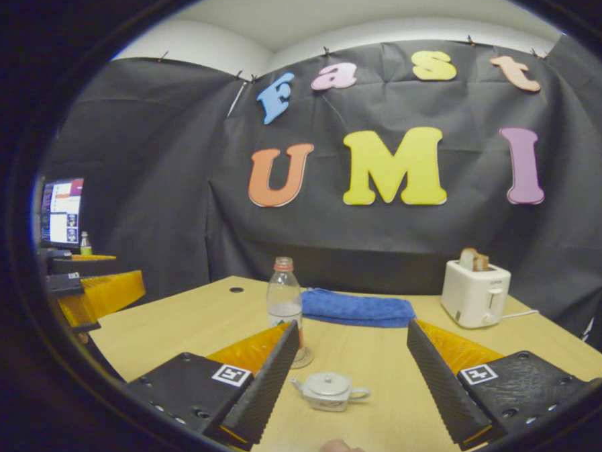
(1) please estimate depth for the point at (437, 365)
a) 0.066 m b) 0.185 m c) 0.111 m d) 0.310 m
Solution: a) 0.066 m
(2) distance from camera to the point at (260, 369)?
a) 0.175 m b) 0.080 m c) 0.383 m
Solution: b) 0.080 m
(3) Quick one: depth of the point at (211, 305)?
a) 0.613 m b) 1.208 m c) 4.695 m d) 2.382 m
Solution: a) 0.613 m
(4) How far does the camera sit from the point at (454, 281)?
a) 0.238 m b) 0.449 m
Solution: b) 0.449 m
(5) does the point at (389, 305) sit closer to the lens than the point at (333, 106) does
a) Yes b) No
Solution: a) Yes
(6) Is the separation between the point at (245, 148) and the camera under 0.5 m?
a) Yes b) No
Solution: b) No
